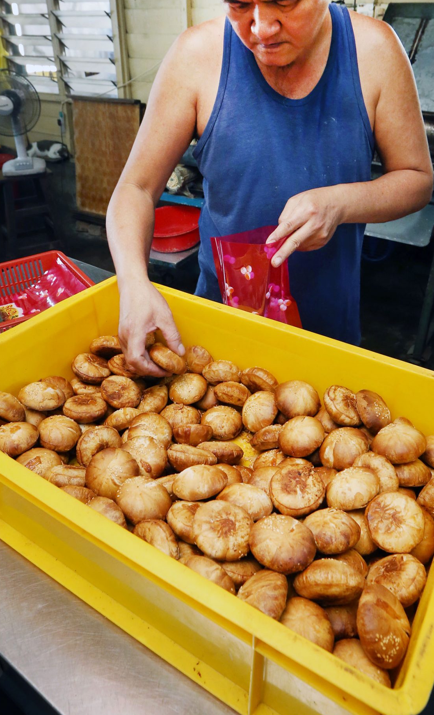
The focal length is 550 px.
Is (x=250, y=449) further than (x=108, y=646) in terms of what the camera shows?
Yes

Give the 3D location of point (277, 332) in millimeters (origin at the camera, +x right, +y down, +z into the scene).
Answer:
(155, -69, 1422)

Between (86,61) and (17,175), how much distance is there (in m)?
2.55

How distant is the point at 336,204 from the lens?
4.38 feet

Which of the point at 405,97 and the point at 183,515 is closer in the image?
the point at 183,515

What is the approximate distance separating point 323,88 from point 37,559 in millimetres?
1358

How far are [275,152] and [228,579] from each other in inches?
44.6

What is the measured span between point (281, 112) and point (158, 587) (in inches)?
48.9

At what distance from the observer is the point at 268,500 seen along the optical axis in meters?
1.09

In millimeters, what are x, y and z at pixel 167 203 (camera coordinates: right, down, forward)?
(-407, -1279, 4402)

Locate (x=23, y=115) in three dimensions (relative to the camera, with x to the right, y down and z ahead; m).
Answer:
(-1.75, -2.20, 4.73)

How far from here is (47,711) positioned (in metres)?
0.92

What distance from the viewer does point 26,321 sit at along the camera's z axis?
1388 mm

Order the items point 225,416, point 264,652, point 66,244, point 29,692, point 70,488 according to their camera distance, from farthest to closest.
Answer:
point 66,244 > point 225,416 > point 70,488 > point 29,692 > point 264,652

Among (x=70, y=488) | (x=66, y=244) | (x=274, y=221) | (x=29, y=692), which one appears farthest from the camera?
(x=66, y=244)

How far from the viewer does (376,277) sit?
494 cm

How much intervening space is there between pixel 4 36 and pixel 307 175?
7166 millimetres

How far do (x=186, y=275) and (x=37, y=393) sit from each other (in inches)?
139

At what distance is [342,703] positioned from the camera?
0.73 m

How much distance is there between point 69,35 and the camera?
20.3 ft

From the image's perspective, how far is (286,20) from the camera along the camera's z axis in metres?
1.17

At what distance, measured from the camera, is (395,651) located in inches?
32.5

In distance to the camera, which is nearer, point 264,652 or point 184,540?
point 264,652
